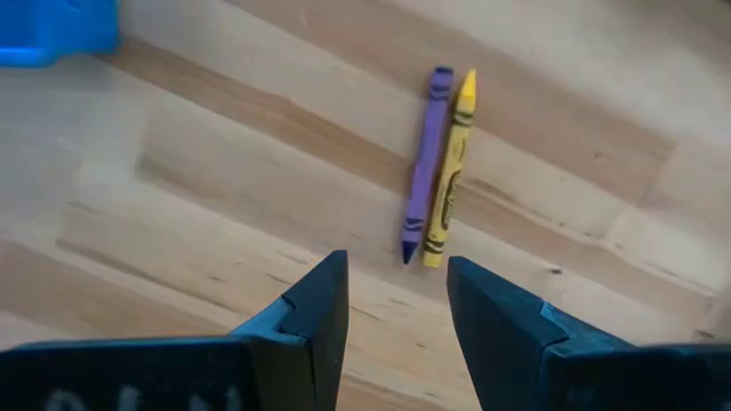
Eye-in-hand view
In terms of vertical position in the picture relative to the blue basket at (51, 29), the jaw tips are further down.
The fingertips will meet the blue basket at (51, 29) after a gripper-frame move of 10 cm to the left, 7 cm up and 2 cm forward.
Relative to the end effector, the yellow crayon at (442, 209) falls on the right.
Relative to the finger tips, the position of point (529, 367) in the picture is lower.
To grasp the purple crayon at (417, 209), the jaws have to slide right.
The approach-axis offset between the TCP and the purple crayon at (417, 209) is 7 cm.
